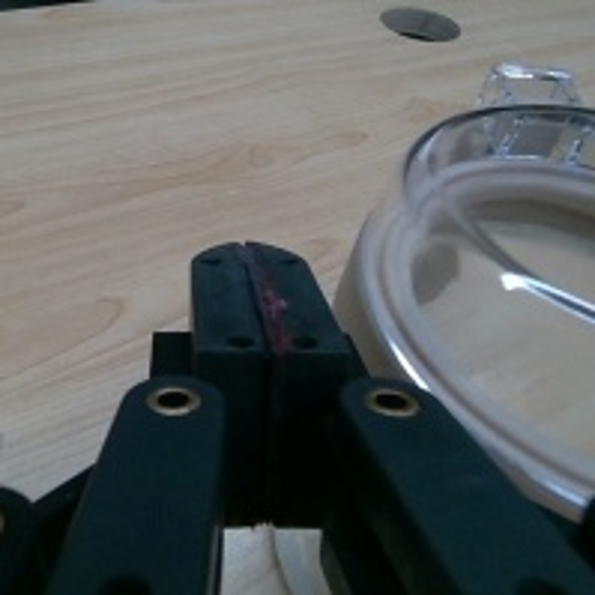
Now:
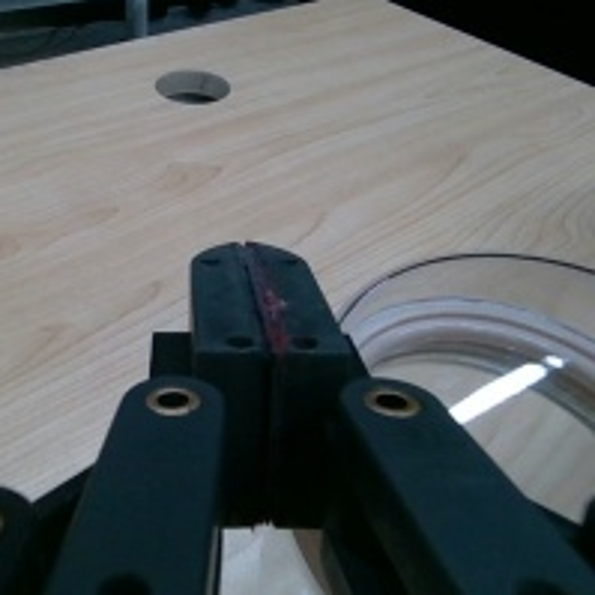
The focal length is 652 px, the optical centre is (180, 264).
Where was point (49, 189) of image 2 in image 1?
[292, 107]
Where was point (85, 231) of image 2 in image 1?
[337, 152]
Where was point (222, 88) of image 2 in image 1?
[449, 29]
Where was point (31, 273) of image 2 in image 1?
[290, 186]
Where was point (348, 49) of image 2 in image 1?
[581, 3]
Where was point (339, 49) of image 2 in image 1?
[571, 2]
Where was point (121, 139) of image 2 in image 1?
[356, 66]
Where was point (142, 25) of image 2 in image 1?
out of view
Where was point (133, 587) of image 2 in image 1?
on the gripper
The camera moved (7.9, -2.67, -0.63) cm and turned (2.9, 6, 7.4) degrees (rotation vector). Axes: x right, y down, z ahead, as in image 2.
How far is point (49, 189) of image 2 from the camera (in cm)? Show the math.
Match in image 1: (292, 107)
Lens distortion: small
With the camera's turn undone = (292, 107) rotated by (-2.9, -6, -7.4) degrees = (204, 135)
Parallax in x = 204 - 49 = 155 px
Pixels from centre = 204 - 180 = 24 px
Depth = (focal length · move right - pixels from centre · move ahead) / parallax = (652 · 7.9 - 24 · (-0.63)) / 155 = (5150.8 - (-15.12)) / 155 = 5165.92 / 155 = 33.3 cm
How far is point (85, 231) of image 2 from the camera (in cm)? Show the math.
Match in image 1: (337, 152)
Lens distortion: small
With the camera's turn undone = (337, 152) rotated by (-2.9, -6, -7.4) degrees = (252, 173)
Parallax in x = 252 - 85 = 167 px
Pixels from centre = 252 - 180 = 72 px
Depth = (focal length · move right - pixels from centre · move ahead) / parallax = (652 · 7.9 - 72 · (-0.63)) / 167 = (5150.8 - (-45.36)) / 167 = 5196.16 / 167 = 31.1 cm
